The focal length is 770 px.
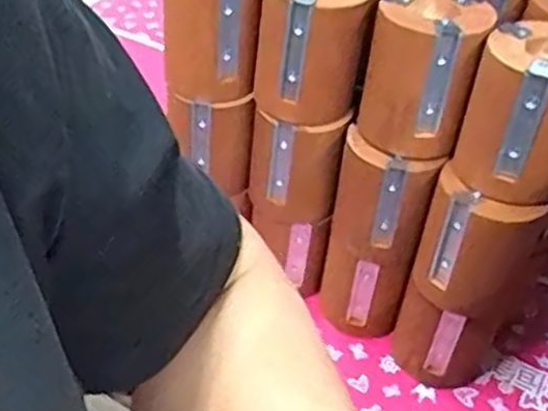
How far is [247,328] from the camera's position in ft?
0.89

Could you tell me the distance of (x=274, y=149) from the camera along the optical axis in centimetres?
63.3

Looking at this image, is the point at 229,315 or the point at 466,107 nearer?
the point at 229,315

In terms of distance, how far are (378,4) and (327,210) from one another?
18.1cm

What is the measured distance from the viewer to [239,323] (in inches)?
10.70

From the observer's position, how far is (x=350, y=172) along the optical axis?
2.019 feet

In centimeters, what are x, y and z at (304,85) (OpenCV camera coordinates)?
(2.2, -9.1, 59.1)

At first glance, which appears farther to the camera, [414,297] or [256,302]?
[414,297]

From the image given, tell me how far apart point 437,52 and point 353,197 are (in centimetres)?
14.4

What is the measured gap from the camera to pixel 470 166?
0.59 meters

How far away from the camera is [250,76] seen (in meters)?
0.62

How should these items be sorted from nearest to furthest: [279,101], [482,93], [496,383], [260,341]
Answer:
[260,341]
[482,93]
[279,101]
[496,383]

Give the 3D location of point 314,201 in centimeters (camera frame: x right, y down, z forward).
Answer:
(3.3, -0.3, 65.5)

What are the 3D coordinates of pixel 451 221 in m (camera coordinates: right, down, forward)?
(0.129, 0.012, 0.580)

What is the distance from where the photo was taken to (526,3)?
0.58 metres

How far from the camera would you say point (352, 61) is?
0.59 metres

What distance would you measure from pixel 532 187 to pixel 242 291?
1.147ft

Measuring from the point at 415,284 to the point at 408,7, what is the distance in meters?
0.22

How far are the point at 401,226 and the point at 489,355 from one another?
0.614 feet

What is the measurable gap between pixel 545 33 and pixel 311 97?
0.17m

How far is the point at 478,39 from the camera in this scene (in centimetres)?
54.6

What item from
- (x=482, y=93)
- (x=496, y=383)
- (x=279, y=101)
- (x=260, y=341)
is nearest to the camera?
(x=260, y=341)

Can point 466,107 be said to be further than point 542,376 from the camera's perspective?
No
